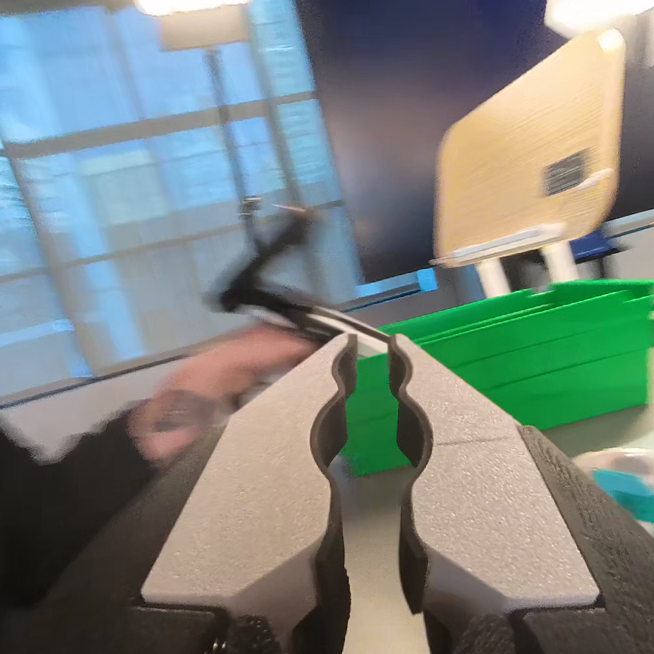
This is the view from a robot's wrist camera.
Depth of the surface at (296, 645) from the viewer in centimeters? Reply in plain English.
Estimated at 19.4 cm.
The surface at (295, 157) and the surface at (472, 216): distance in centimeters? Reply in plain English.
Around 256.5 cm, point to point.
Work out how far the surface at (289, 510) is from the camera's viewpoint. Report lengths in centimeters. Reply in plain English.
Its depth is about 7.5 cm.
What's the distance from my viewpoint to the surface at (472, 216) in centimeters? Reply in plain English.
The surface at (472, 216) sits about 74.0 cm away.
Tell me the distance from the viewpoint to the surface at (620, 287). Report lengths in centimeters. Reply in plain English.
39.3 cm.
